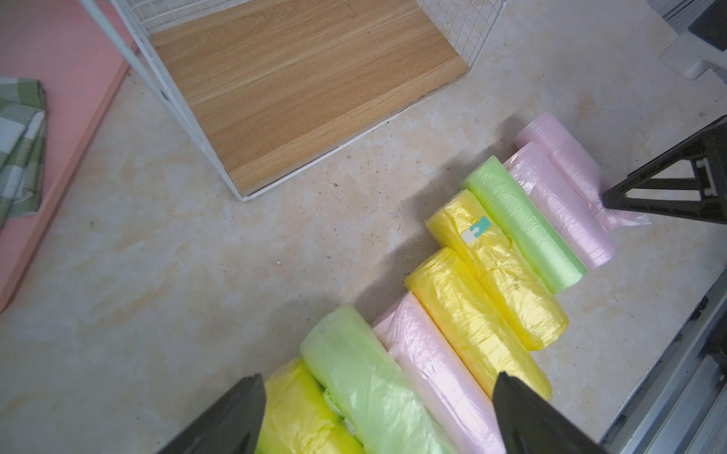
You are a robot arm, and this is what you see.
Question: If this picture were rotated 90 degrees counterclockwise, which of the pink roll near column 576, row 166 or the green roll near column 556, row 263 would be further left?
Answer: The pink roll

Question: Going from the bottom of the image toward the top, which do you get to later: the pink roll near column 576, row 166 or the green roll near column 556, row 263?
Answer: The pink roll

